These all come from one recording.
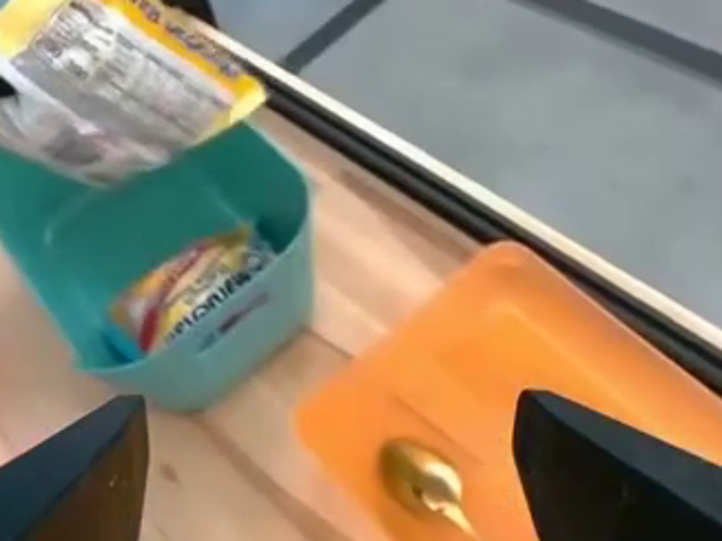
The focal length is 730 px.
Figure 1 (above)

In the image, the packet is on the left.
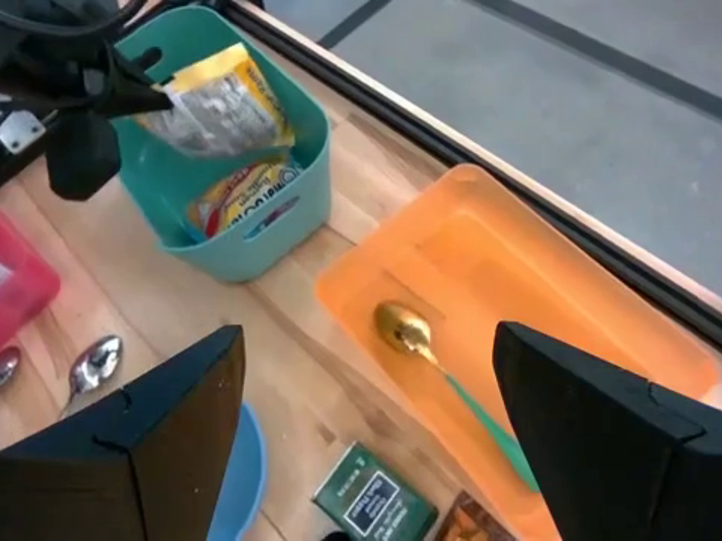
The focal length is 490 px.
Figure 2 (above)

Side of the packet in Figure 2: left.
